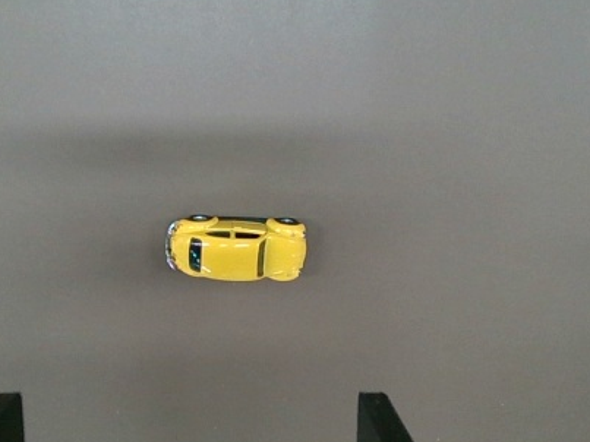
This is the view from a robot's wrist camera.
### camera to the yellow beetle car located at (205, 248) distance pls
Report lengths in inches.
Maybe 16.5 inches.

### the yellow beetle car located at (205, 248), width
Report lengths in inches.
Somewhere near 1.9 inches.

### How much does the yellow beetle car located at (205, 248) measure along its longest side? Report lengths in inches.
4.2 inches end to end.

